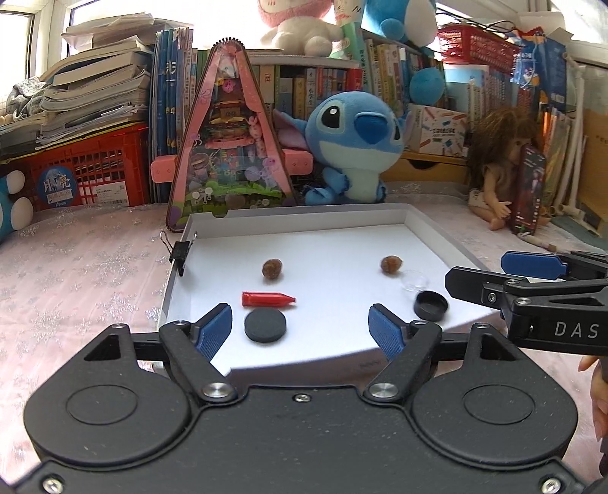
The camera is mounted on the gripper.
Between the shallow white cardboard tray near (429,232) and the flat black round disc near (265,325), the more distant from the lens is the shallow white cardboard tray.
The photo places the spot at pixel (234,185) at a depth of 36 centimetres.
Along the camera's viewing axis, the spot at pixel (79,139) is 32 centimetres out.
Between the spot at pixel (121,188) and the spot at pixel (430,57), the one that comes first in depth is the spot at pixel (121,188).
The spot at pixel (323,301) is at a depth of 25 centimetres.
Measured from the camera, the spot at pixel (290,192) is 37 centimetres away.
The 3D distance between the spot at pixel (430,57) and the shallow white cardboard tray near (429,232) comes to 40 centimetres.
